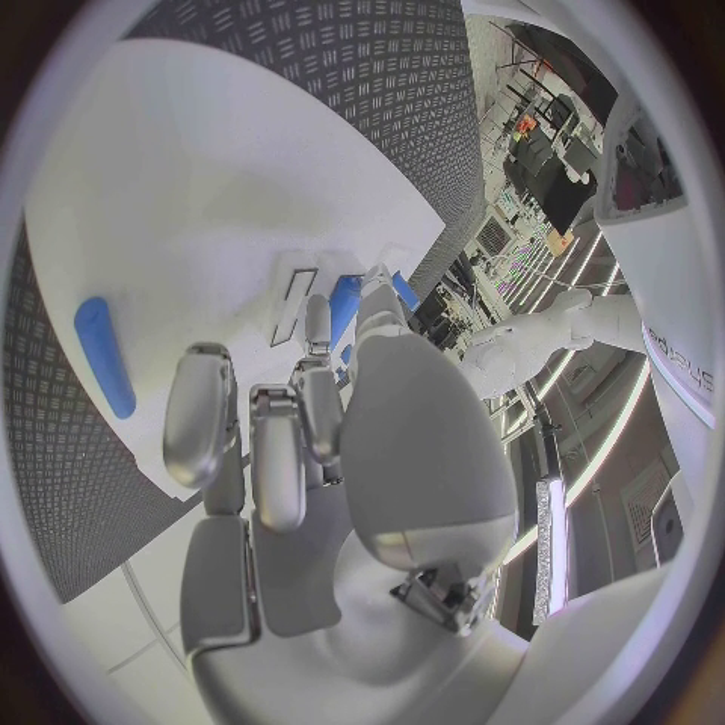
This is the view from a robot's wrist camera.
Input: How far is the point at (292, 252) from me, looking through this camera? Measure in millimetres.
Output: 117 millimetres.
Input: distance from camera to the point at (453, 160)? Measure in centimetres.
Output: 16.1 centimetres.
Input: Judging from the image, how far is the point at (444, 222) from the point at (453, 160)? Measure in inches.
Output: 4.5 inches.
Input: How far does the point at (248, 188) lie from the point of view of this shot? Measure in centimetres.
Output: 7.0 centimetres.
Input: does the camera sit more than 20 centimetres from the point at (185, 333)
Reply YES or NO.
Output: NO.
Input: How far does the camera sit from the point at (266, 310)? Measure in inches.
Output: 5.3 inches.
